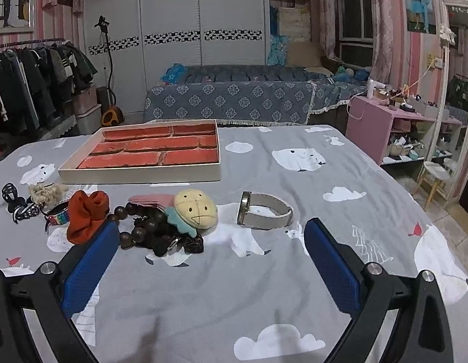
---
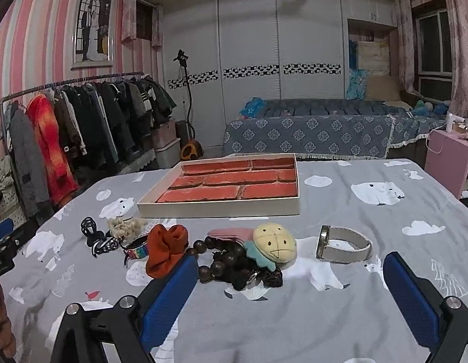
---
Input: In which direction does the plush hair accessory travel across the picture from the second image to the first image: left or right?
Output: Left.
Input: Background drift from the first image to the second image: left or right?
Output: Right.
